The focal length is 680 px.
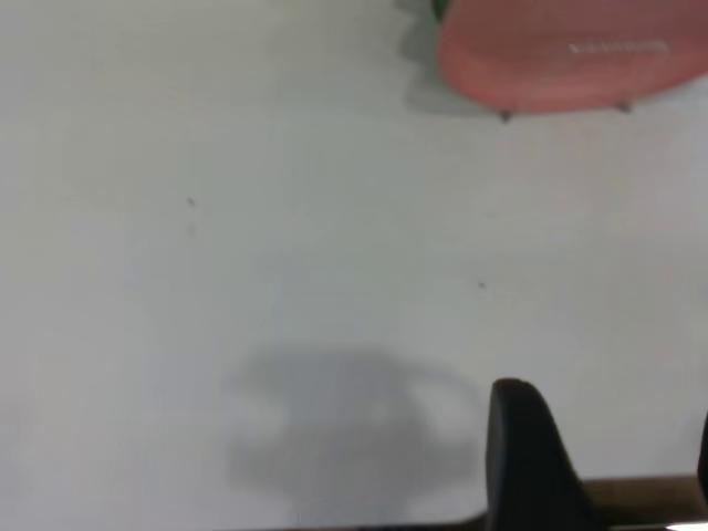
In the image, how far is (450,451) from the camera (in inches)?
17.20

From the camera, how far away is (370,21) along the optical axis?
49.8cm

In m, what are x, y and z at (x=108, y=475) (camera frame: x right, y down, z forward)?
(-0.161, 0.129, 0.437)

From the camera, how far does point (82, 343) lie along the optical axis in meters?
0.46

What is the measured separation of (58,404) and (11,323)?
0.07m

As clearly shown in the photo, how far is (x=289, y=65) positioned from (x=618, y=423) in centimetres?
33.4

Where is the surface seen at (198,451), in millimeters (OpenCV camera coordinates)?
(-105, 115, 440)

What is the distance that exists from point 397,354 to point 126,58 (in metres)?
0.29

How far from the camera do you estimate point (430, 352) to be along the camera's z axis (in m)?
0.45

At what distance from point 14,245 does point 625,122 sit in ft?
1.43

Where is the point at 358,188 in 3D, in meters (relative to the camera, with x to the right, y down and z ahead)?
(-0.002, -0.060, 0.474)

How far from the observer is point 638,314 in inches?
17.80

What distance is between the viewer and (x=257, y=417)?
444mm

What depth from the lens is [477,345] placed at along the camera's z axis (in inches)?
17.69

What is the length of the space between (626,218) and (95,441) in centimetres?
38.3

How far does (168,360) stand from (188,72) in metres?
0.21

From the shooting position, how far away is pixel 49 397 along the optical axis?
45.1cm

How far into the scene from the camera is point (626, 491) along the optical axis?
1.444 ft
